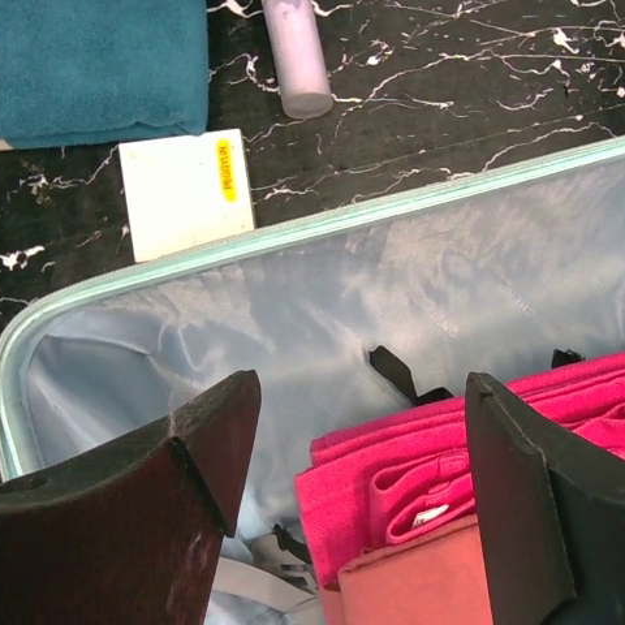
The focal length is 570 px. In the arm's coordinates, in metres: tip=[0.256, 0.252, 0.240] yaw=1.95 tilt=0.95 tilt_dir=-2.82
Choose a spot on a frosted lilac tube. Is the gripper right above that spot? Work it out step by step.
Frosted lilac tube: at (304, 52)
Where the gripper would land: (348, 370)
Error right in the picture ≈ -0.027 m
Error up in the picture ≈ 0.195 m
Picture right, in the arm's axes = (cos(yaw), sin(yaw)) = (cos(1.95), sin(1.95)) = (-0.370, 0.929)
Picture up, in the arm's axes = (-sin(yaw), cos(yaw)) = (-0.929, -0.370)
Move = error right · picture right + error up · picture up = -0.027 · (-0.370, 0.929) + 0.195 · (-0.929, -0.370) = (-0.171, -0.097) m
New position = tip + move = (0.256, 0.252) + (-0.171, -0.097) = (0.085, 0.155) m
Distance to move = √((-0.171)² + (-0.097)²) = 0.197 m
Lined up (within 0.02 m)? 0.197 ≥ 0.02, so no
